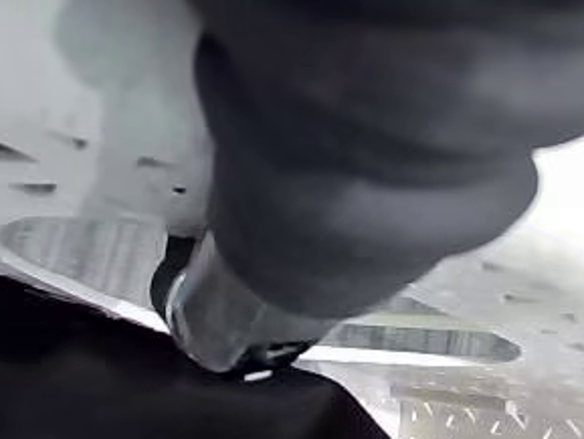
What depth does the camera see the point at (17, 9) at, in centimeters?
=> Somewhere near 5.8 centimeters.
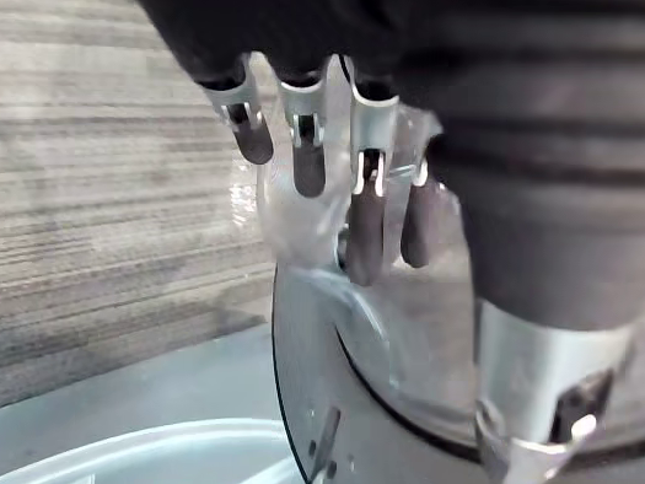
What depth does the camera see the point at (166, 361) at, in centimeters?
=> Somewhere near 55.2 centimeters.
